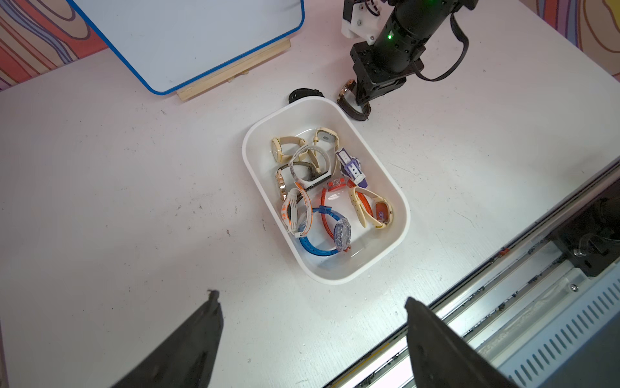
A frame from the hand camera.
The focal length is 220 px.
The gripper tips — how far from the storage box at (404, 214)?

It measures 9.2 inches.

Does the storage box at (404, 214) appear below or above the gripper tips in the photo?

The storage box at (404, 214) appears above the gripper tips in the photo.

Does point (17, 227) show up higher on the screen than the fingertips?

Yes.

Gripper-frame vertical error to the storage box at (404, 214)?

Move the gripper 2.7 inches down.

